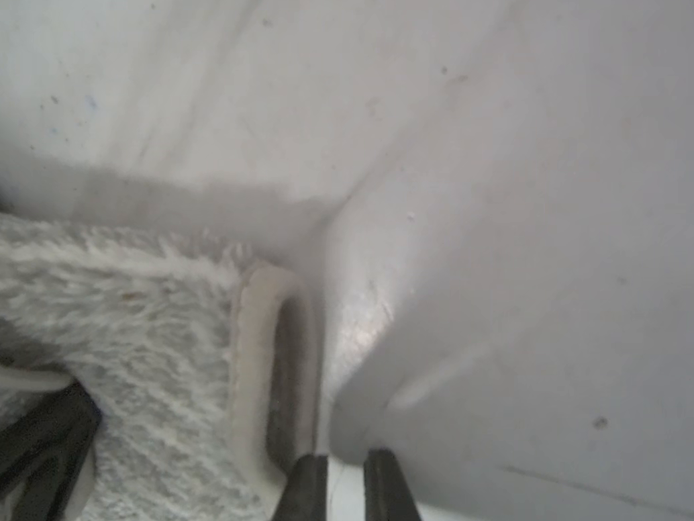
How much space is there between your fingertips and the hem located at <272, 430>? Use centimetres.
2 centimeters
